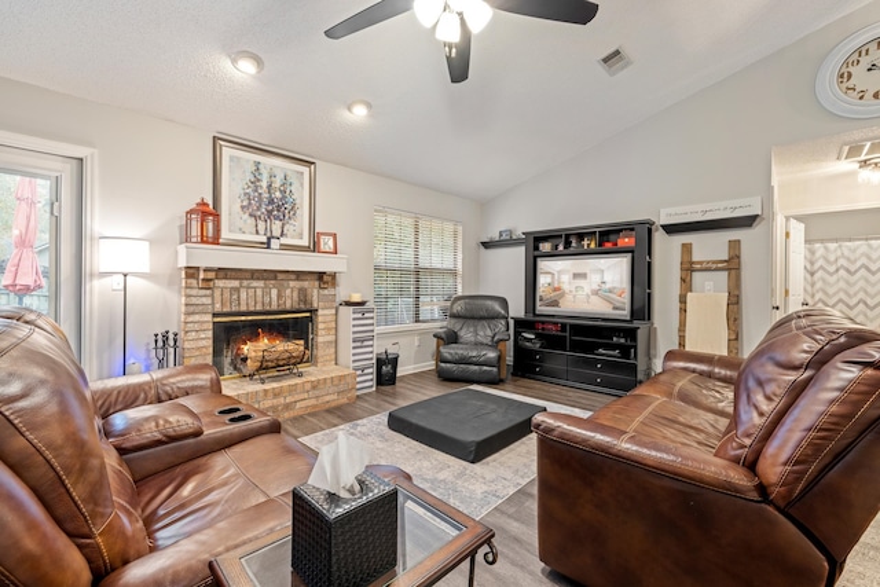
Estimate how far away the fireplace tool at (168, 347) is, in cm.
329.3
